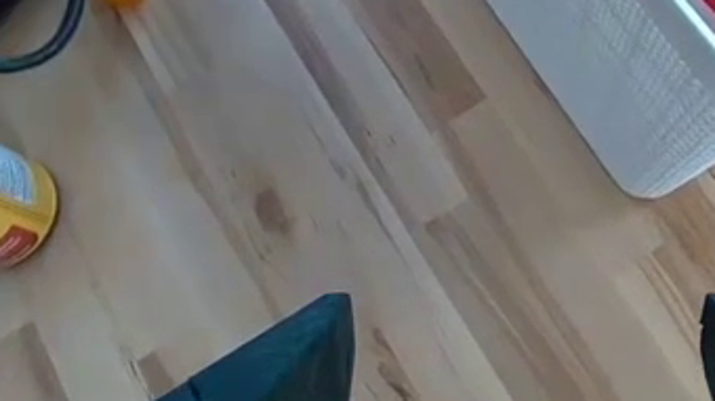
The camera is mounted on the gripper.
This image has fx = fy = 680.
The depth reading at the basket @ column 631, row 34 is 24.7 cm.
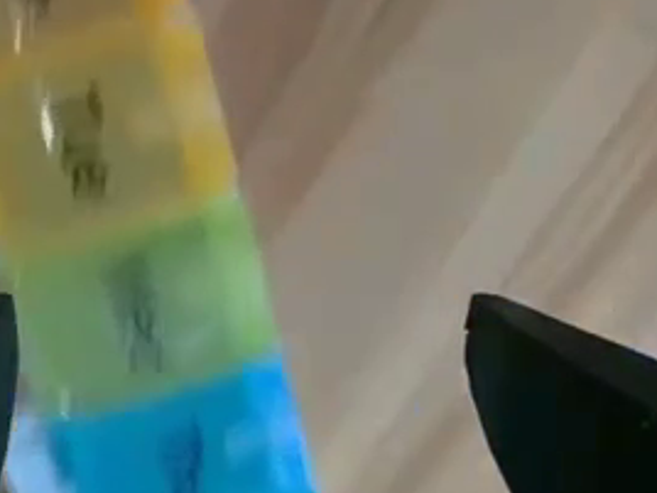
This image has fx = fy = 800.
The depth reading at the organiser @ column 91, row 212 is 12.7 cm.
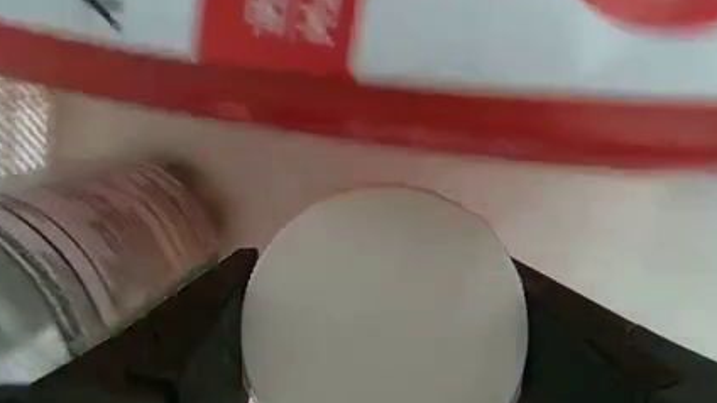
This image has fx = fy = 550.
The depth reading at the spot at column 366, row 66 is 7.0 cm.
